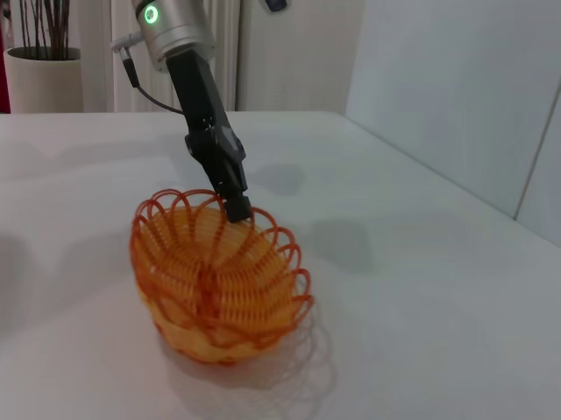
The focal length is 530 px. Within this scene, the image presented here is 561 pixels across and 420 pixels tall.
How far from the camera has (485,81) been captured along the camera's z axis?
0.63 meters

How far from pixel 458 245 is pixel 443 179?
18.5cm

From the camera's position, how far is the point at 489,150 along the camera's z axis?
633 millimetres

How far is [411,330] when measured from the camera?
1.299 feet

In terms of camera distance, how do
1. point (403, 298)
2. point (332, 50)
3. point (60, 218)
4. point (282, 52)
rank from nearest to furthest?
point (403, 298)
point (60, 218)
point (332, 50)
point (282, 52)

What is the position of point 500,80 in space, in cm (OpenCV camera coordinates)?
(24.4, -14.9, 60.9)

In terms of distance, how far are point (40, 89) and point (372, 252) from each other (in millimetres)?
2053

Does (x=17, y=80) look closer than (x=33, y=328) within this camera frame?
No

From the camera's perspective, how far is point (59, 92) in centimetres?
219.2

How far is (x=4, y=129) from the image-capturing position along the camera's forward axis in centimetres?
70.3

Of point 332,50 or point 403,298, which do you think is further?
point 332,50

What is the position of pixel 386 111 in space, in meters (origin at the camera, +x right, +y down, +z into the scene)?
(0.153, -0.153, 0.818)

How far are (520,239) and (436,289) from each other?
164mm

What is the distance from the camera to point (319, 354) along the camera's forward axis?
360 millimetres

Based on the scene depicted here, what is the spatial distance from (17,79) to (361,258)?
2112 mm

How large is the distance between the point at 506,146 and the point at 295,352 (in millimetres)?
388

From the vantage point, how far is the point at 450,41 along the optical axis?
2.231 feet

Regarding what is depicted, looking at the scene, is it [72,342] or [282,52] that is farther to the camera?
[282,52]

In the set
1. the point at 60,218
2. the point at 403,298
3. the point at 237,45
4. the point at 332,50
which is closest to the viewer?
the point at 403,298

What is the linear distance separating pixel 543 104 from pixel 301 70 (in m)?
1.00

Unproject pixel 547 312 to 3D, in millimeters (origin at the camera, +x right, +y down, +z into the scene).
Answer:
(213, 83, 438)

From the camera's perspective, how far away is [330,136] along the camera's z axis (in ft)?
2.67

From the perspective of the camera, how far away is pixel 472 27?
644 millimetres
